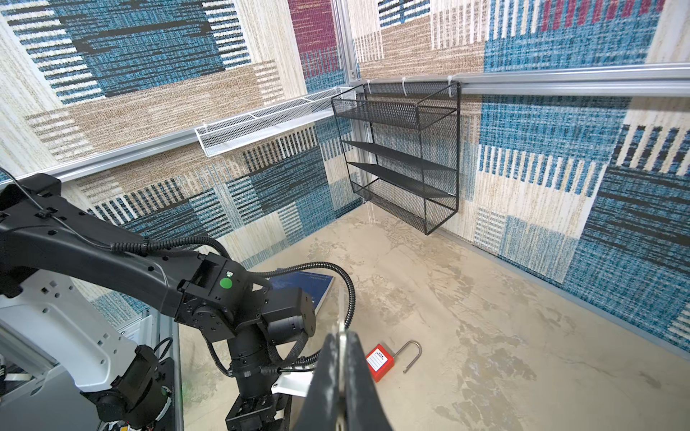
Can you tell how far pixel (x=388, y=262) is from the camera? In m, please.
0.661 metres

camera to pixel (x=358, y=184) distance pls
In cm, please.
90.7 centimetres

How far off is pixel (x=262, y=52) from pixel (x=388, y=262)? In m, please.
0.628 metres

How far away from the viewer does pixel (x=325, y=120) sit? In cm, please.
81.5 centimetres

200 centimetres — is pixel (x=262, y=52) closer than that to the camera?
Yep

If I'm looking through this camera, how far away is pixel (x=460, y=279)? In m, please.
0.571 metres

